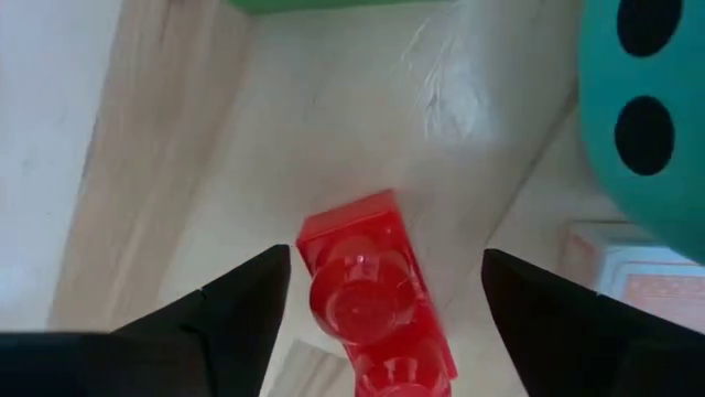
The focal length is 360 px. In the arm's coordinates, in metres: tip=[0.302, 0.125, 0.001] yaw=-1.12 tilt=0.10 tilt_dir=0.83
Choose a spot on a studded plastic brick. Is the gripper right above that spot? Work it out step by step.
Studded plastic brick: at (369, 292)
Where the gripper would land: (388, 260)
Error right in the picture ≈ -0.005 m
Error up in the picture ≈ -0.002 m
Picture right, in the arm's axes = (cos(yaw), sin(yaw)) = (cos(-1.12), sin(-1.12)) = (0.436, -0.900)
Picture up, in the arm's axes = (-sin(yaw), cos(yaw)) = (0.900, 0.436)
Move = error right · picture right + error up · picture up = -0.005 · (0.436, -0.900) + (-0.002) · (0.900, 0.436) = (-0.004, 0.004) m
Target = tip + move = (0.302, 0.125) + (-0.004, 0.004) = (0.298, 0.129) m
Distance to move = √((-0.004)² + 0.004²) = 0.006 m
Lined up (within 0.02 m)? 0.006 < 0.02, so yes
